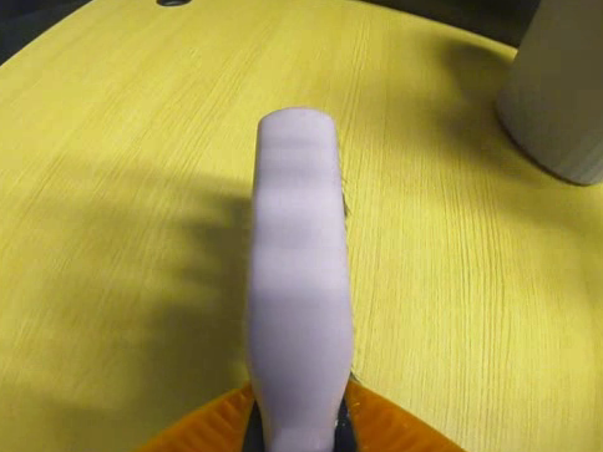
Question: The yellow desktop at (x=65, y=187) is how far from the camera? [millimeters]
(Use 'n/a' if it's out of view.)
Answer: about 272 mm

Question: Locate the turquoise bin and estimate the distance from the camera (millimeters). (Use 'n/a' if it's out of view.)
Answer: n/a

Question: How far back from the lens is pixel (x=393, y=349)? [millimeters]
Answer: about 239 mm

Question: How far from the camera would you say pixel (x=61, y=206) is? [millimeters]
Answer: about 263 mm

